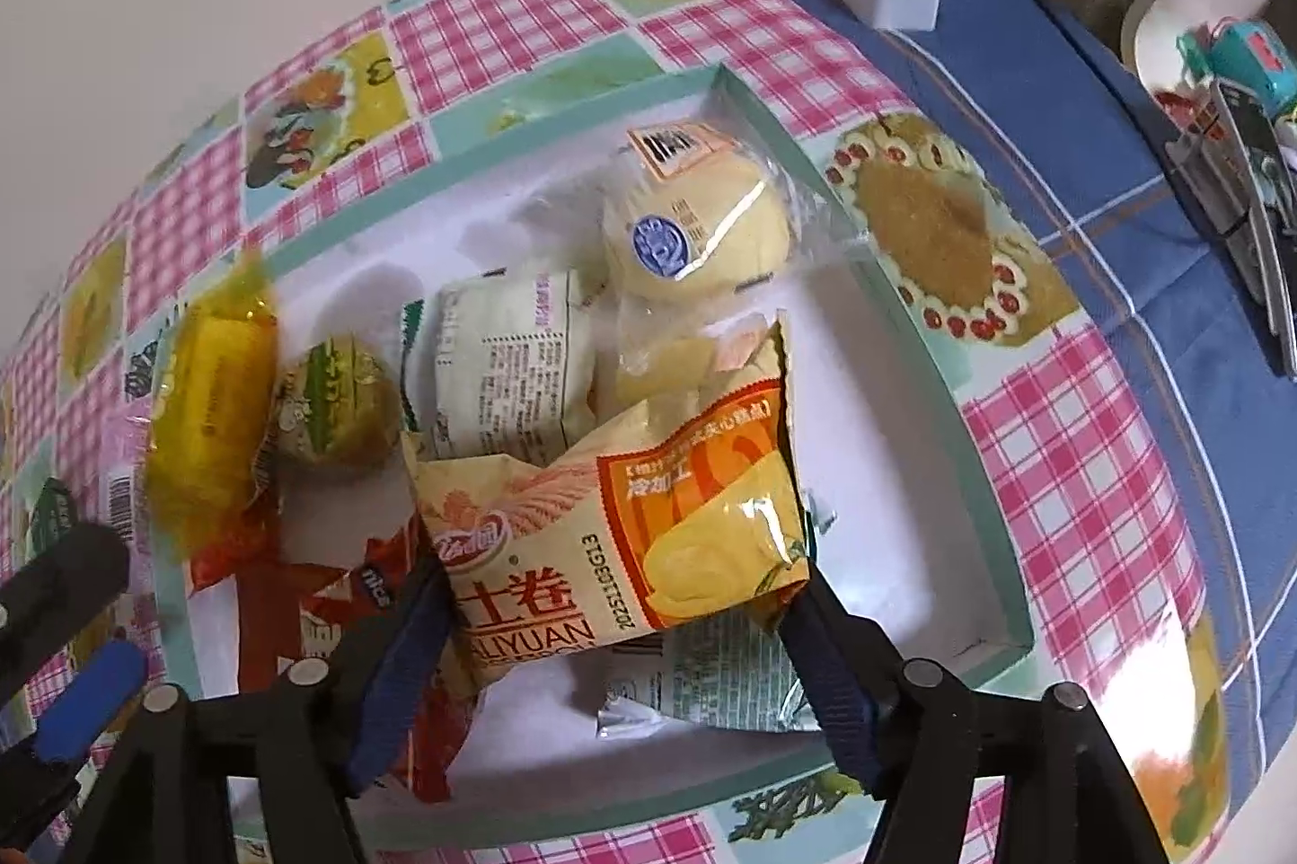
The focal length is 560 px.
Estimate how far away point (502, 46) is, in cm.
25.7
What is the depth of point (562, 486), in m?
0.10
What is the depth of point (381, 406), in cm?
17.5
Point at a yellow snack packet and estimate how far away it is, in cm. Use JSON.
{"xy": [667, 516], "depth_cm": 9.2}
